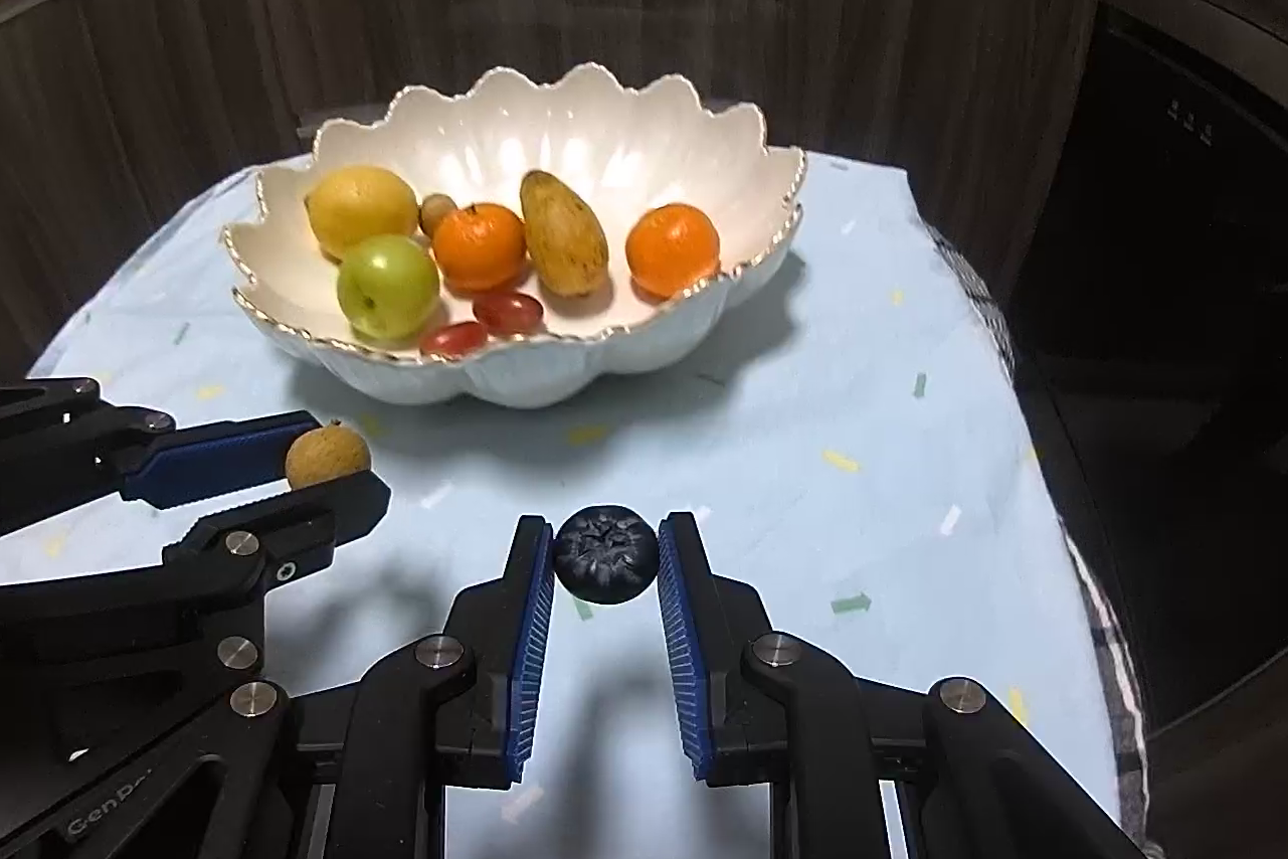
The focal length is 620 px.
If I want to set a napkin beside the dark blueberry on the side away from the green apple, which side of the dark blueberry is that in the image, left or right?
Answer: right
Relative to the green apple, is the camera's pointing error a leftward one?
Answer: no
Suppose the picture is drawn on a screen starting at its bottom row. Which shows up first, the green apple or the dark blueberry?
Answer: the dark blueberry
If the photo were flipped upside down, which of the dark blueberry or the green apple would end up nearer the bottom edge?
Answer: the green apple
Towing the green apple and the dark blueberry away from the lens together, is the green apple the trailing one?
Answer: no
